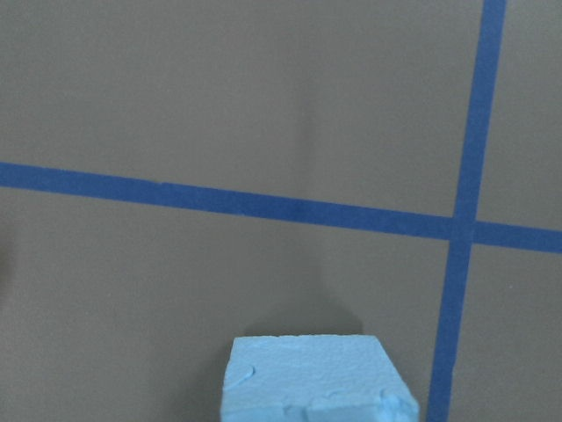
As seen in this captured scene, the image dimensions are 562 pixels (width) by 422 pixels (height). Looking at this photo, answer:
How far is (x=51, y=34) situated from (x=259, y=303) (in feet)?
0.454

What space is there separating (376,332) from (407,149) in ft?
0.259

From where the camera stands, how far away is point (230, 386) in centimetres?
12.5

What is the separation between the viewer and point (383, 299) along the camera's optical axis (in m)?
0.174

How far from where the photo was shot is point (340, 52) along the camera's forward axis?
16.8 cm

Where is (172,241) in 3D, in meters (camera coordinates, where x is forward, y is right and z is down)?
(0.169, -0.045, 0.012)

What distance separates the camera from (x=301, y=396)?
0.117 metres

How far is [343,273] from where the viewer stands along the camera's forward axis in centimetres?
17.3

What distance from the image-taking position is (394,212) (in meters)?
0.172

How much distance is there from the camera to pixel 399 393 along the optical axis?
117 mm

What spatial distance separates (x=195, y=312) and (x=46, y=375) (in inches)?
2.65

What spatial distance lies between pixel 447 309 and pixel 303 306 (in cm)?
6.2

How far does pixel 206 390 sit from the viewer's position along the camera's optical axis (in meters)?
0.173

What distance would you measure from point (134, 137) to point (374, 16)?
4.35 inches

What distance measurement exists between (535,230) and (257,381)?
13.4 cm

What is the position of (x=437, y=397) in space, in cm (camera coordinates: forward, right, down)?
(17.7, 6.8, 8.1)

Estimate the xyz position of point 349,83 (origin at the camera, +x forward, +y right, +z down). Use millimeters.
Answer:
(169, 29, -53)

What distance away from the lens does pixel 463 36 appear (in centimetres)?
17.0
